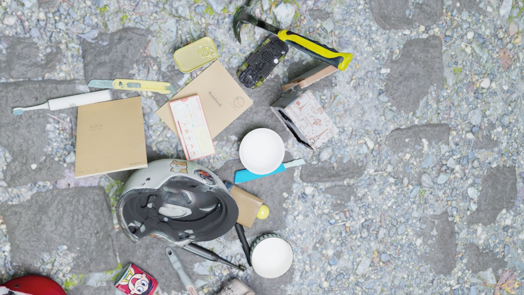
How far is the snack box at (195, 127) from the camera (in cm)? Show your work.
Edges: (183, 97), (201, 157)
True span ≈ 15.8 cm
Apparent span = √((201 - 183)² + (157 - 97)²) = 63 px
Focal length ≈ 380 px
Depth = focal length × true span / apparent span = 380 × 15.8 / 63 = 95.3 cm
